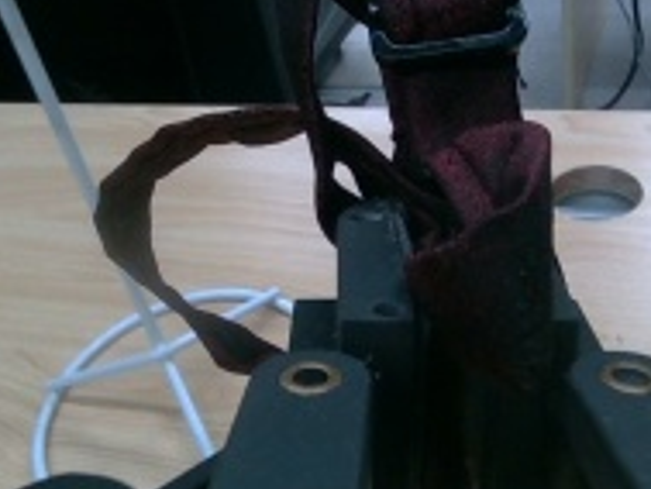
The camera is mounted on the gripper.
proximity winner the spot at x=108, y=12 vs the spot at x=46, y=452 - The spot at x=46, y=452.
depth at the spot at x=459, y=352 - 7.9 cm.
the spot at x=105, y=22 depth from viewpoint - 135.1 cm.
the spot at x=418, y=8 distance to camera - 8.7 cm.
